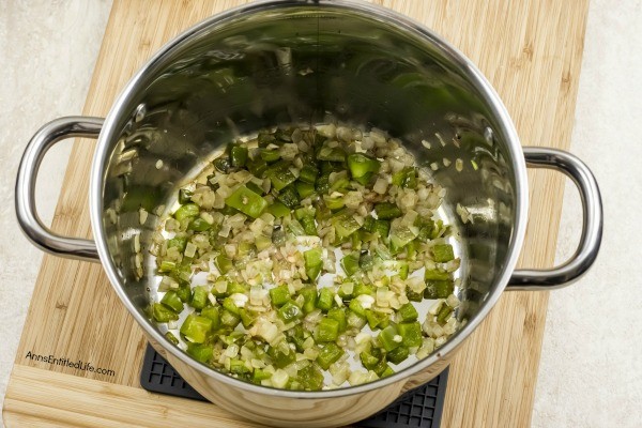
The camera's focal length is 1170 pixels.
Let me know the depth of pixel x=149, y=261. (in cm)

86.4 cm, roughly.

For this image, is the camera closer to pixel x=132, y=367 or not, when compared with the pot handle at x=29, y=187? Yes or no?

No

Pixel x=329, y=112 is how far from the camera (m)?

That's 0.898 m.

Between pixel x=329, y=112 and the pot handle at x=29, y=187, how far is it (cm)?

It's about 27.5 cm.

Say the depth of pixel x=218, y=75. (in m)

0.821 m.

